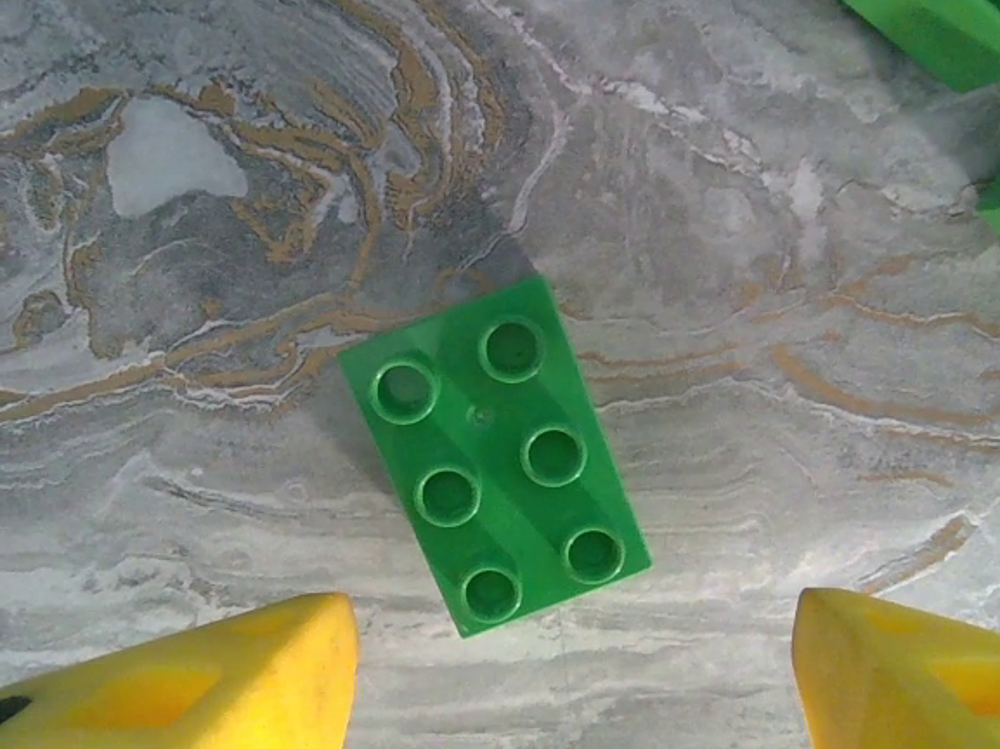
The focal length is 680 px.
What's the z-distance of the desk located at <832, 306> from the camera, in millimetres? 119 millimetres
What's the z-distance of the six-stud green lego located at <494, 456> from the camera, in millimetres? 99 millimetres
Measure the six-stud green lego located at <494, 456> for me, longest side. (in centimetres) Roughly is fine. 5 centimetres
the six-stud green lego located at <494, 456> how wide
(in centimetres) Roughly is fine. 3 centimetres
